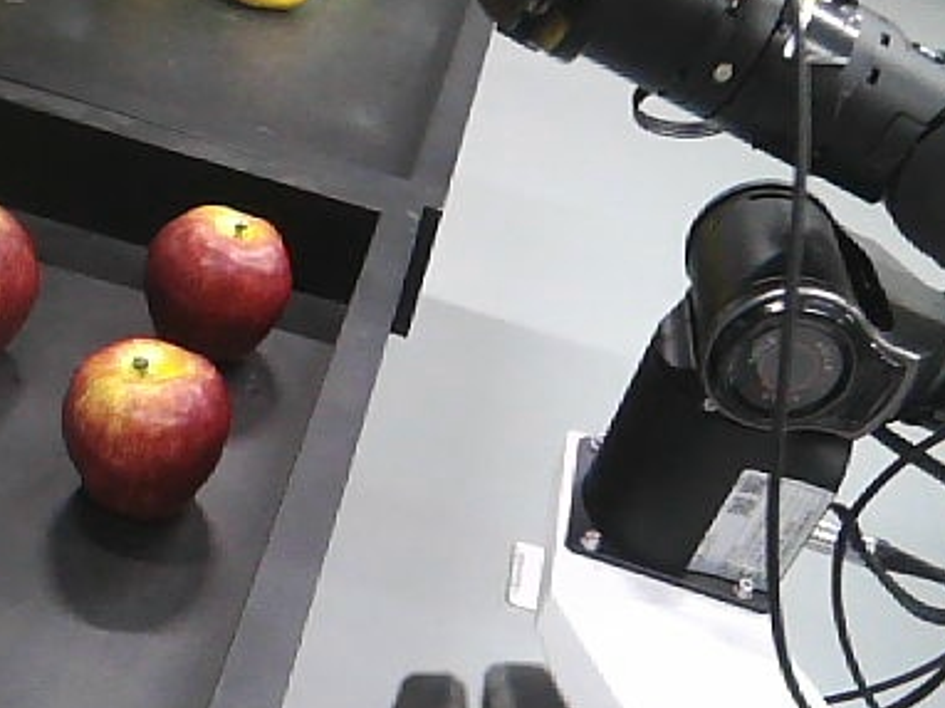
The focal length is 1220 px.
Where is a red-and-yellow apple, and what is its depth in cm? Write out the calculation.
Position in the image: (216, 285)
Edges: (150, 250), (283, 310)
Size in the image = √((283 − 150)² + (310 − 250)²) = 146 px
Physical size ≈ 7.5 cm
Depth = focal length × physical size ÷ size in the image = 1220 × 7.5 ÷ 146 = 62.7 cm
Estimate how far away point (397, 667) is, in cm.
149.1
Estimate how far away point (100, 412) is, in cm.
53.8
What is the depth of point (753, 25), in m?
0.398
